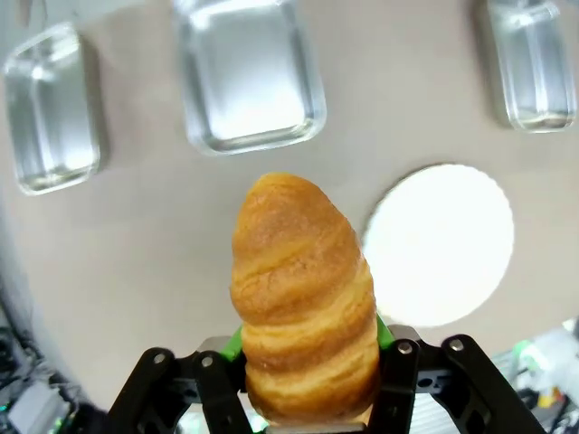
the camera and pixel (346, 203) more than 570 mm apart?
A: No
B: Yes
A

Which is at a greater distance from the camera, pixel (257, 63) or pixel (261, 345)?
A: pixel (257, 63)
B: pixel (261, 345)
A

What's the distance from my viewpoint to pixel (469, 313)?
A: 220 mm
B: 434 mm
B

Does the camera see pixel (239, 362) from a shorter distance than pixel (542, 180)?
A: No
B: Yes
B

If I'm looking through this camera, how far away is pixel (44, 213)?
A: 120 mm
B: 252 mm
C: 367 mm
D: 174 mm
C

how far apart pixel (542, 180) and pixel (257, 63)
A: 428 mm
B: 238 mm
A

